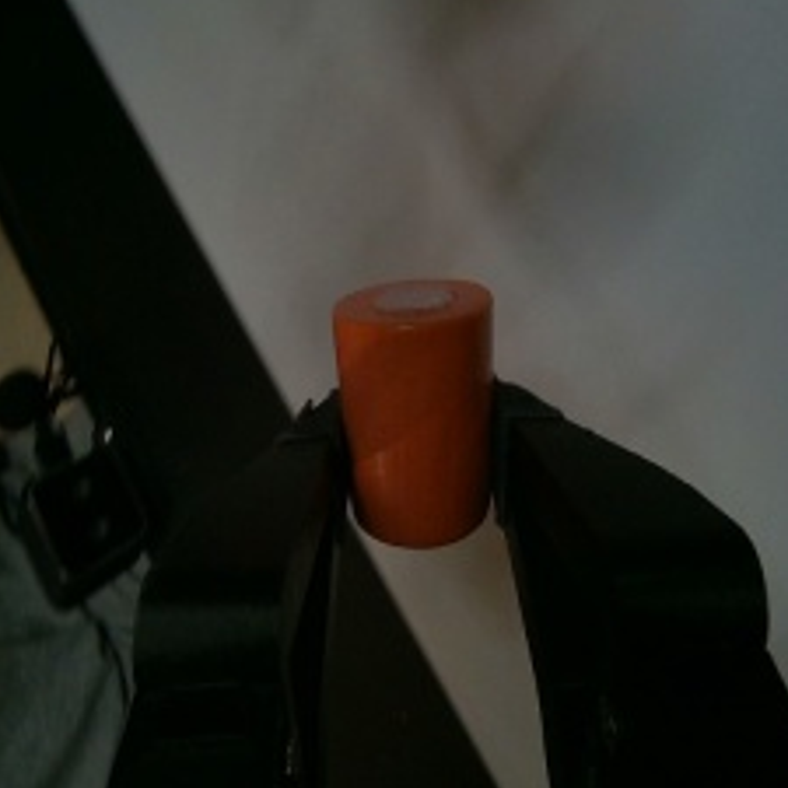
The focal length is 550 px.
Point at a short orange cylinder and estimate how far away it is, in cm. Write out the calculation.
Location: (415, 408)
Opposite edges: (344, 415), (488, 415)
Apparent size = 488 - 344 = 144 px
Actual size ≈ 2.8 cm
Depth = focal length * actual size / apparent size = 550 * 2.8 / 144 = 10.7 cm
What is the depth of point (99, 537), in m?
0.258
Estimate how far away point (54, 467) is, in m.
0.267
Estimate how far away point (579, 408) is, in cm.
17.8
